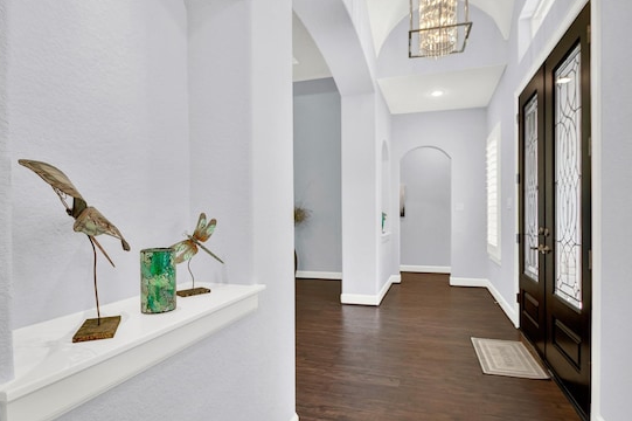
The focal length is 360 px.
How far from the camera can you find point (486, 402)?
2111 millimetres

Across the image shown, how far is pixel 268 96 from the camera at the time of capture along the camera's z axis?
1595 millimetres

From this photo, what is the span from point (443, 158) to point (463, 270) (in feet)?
8.36

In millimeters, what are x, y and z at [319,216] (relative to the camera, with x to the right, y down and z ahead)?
(73, 120, 6414)

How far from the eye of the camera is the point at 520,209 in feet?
11.0

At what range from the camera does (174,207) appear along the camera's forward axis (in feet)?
4.65

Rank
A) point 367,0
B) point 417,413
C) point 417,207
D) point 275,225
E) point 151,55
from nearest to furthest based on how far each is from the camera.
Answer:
point 151,55 → point 275,225 → point 417,413 → point 367,0 → point 417,207

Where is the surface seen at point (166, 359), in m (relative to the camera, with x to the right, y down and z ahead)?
(-0.41, 0.41, 1.01)

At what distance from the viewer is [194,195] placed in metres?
1.49

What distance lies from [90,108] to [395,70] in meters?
3.97

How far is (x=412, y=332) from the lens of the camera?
3402mm

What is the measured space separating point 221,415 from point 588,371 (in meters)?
1.94

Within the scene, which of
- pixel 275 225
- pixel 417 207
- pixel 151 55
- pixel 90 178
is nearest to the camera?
pixel 90 178

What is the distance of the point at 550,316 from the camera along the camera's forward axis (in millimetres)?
2511

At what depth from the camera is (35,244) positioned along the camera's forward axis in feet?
3.04

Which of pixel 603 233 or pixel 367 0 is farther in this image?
pixel 367 0

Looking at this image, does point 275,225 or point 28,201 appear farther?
point 275,225

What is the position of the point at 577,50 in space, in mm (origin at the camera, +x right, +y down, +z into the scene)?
(1546, -939, 2103)

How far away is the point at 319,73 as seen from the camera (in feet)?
19.3

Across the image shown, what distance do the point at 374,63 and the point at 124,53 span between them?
12.0ft

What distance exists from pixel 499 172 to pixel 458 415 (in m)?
3.23

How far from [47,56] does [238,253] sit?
0.82 metres

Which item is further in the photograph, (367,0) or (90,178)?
(367,0)
